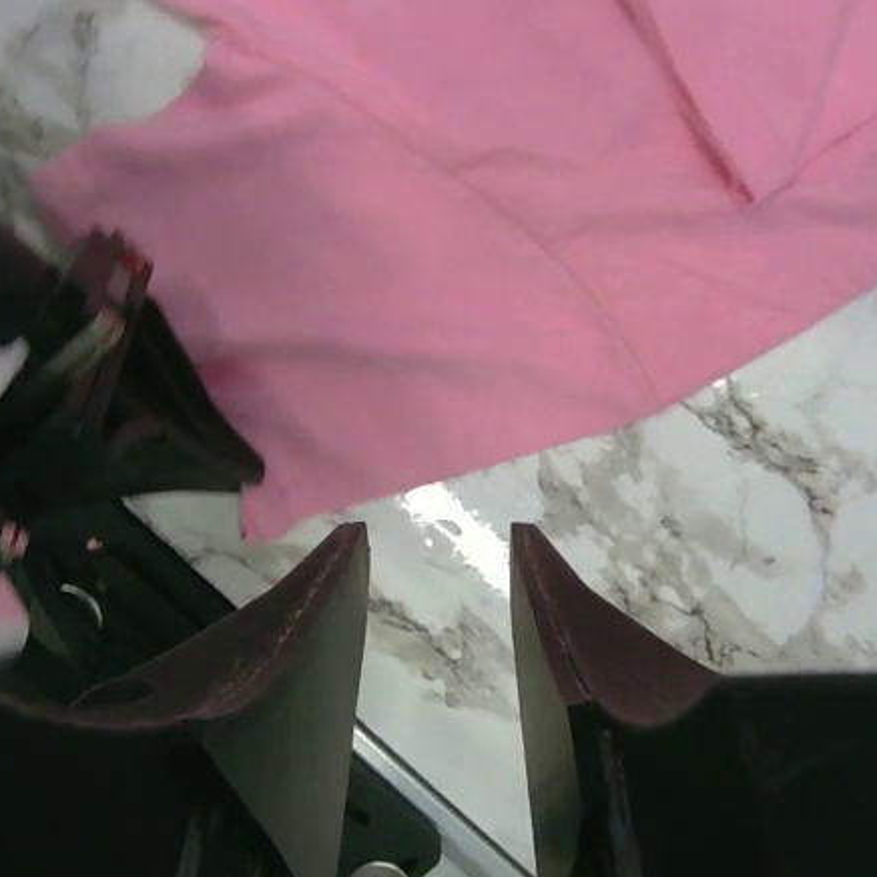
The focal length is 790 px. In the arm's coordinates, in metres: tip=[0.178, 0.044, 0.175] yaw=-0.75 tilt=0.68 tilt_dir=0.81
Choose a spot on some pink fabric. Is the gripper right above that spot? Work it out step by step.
Pink fabric: at (466, 207)
Going straight down, the gripper lands at: (449, 406)
Error right in the picture: about 0.007 m
Error up in the picture: about 0.075 m
Picture right, in the arm's axes = (cos(yaw), sin(yaw)) = (cos(-0.75), sin(-0.75)) = (0.732, -0.682)
Picture up, in the arm's axes = (-sin(yaw), cos(yaw)) = (0.682, 0.732)
Move = error right * picture right + error up * picture up = 0.007 * (0.732, -0.682) + 0.075 * (0.682, 0.732) = (0.056, 0.050) m
New position = tip + move = (0.178, 0.044) + (0.056, 0.050) = (0.234, 0.094) m
Length of the move = sqrt(0.056^2 + 0.050^2) = 0.075 m
Lined up (within 0.02 m)? 0.075 >= 0.02, so no
